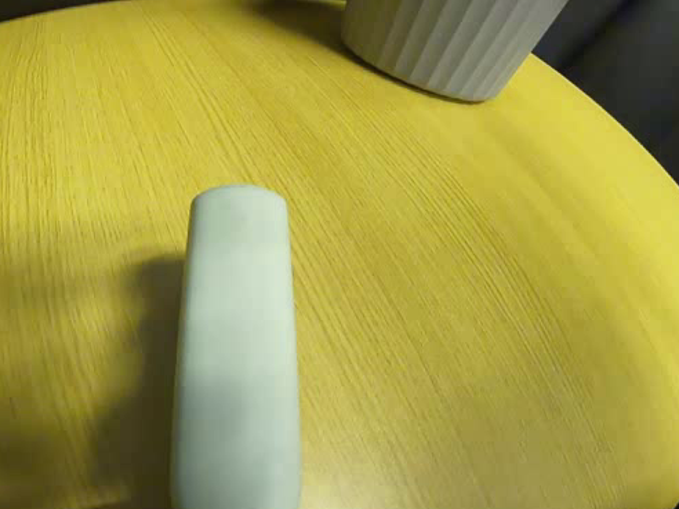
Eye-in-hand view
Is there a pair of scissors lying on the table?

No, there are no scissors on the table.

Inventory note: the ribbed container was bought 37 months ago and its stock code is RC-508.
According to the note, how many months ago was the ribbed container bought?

37 months ago

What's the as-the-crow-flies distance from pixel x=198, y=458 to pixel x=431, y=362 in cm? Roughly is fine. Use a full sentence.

The distance separating pixel x=198, y=458 and pixel x=431, y=362 is roughly 13 cm.

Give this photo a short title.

Pale object and ribbed container on yellow table

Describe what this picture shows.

A yellow wood-grain table with a curved edge fills most of the view. A pale, smooth, elongated object is in the foreground, and the lower part of a ribbed, light grey container stands near the far edge. The area beyond the table is dark.

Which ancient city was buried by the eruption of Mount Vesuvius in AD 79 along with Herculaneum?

Pompeii

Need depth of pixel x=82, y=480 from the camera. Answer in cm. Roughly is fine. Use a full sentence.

Pixel x=82, y=480 has a depth from the camera of 12 cm.

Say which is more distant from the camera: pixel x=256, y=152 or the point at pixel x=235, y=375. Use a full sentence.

Out of pixel x=256, y=152 and the point at pixel x=235, y=375, the one further from the camera is pixel x=256, y=152.

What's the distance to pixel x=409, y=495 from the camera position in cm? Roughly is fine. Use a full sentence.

From the viewpoint of this photo, pixel x=409, y=495 is 16 cm away.

